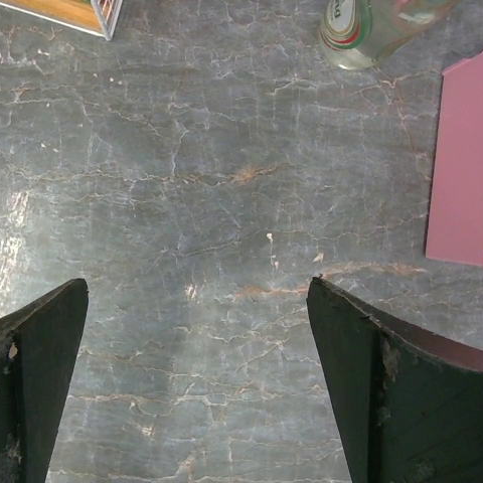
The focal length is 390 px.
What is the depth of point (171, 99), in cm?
32.5
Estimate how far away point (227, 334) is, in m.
0.34
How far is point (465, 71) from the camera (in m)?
0.31
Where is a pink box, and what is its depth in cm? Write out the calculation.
Pixel: (477, 211)
Edge pixels: (475, 56), (475, 264)
Size in the image = 264 - 56 = 208 px
Real size ≈ 16.2 cm
Depth = focal length * real size / size in the image = 390 * 16.2 / 208 = 30.4 cm
